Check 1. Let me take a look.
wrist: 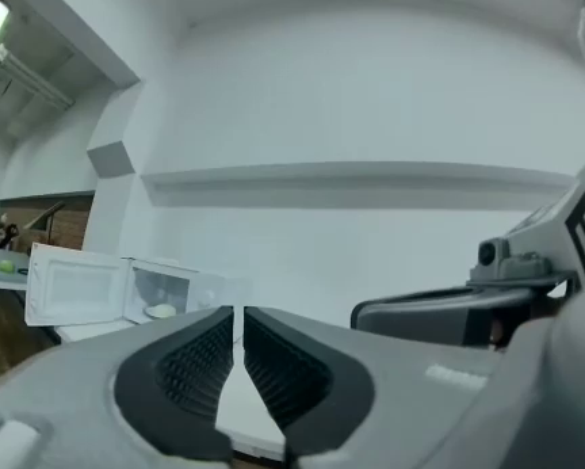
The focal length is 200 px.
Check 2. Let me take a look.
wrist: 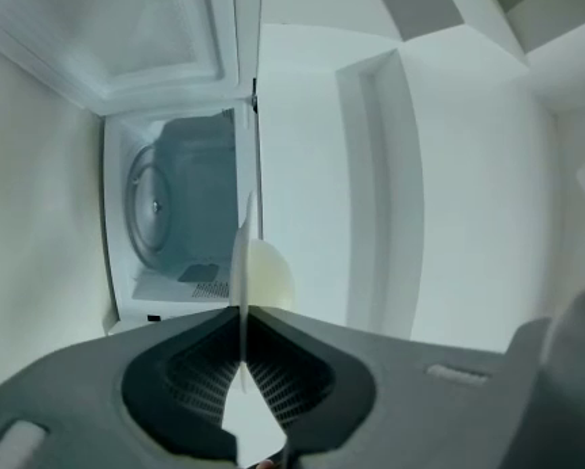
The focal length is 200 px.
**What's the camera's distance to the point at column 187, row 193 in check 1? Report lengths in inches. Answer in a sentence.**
The point at column 187, row 193 in check 1 is at a depth of 41.2 inches.

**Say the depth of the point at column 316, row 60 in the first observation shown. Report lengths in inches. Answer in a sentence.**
The camera's distance to the point at column 316, row 60 in the first observation shown comes out to 35.8 inches.

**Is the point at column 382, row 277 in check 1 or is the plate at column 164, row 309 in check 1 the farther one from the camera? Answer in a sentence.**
Looking at the point at column 382, row 277 in check 1 and the plate at column 164, row 309 in check 1, the one further back is the point at column 382, row 277 in check 1.

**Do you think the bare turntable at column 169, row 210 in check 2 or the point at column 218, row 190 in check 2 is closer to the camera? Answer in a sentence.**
Checking the bare turntable at column 169, row 210 in check 2 against the point at column 218, row 190 in check 2, the one with less depth is the bare turntable at column 169, row 210 in check 2.

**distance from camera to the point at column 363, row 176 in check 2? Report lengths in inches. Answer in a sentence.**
The point at column 363, row 176 in check 2 appears at a camera distance of 26.4 inches.

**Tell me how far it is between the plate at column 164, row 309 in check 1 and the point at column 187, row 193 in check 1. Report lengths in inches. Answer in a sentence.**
Measured in 3D, the distance from the plate at column 164, row 309 in check 1 to the point at column 187, row 193 in check 1 is 26.5 inches.

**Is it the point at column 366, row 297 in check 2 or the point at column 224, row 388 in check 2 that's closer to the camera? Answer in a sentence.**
The nearer to the camera, of the point at column 366, row 297 in check 2 and the point at column 224, row 388 in check 2, is the point at column 224, row 388 in check 2.

